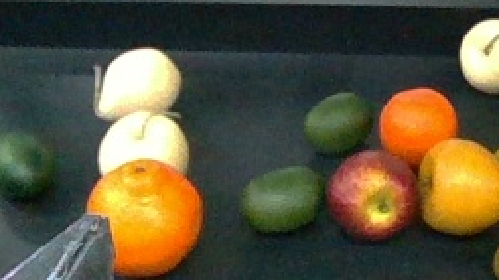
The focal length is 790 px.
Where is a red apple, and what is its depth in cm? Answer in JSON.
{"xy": [373, 188], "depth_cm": 69.7}
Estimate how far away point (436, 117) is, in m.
0.78
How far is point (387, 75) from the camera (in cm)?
95.1
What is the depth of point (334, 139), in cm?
80.8
